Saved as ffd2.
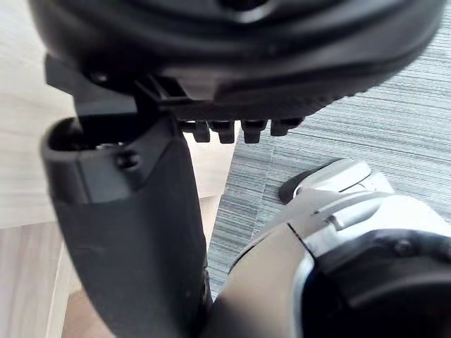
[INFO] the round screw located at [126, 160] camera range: 4.9 cm
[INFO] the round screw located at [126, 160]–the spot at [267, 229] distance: 9.3 cm
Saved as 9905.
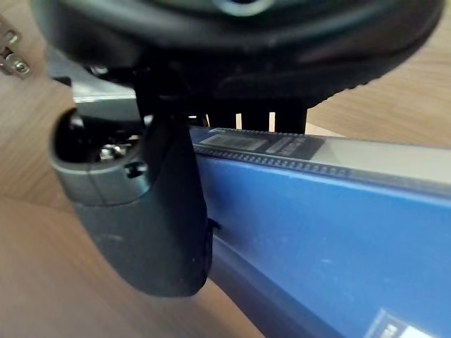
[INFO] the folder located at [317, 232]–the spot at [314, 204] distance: 0.9 cm
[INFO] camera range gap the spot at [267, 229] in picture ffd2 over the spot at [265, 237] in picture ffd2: 2.6 cm
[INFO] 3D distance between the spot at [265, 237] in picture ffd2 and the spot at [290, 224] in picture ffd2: 2.2 cm
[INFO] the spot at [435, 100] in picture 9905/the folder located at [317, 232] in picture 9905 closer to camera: The folder located at [317, 232] in picture 9905
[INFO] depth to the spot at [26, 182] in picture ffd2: 18.5 cm
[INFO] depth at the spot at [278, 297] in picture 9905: 8.5 cm
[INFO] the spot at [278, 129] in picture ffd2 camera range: 10.4 cm
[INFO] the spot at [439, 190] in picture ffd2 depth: 49.3 cm
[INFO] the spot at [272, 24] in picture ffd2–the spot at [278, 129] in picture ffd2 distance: 6.5 cm
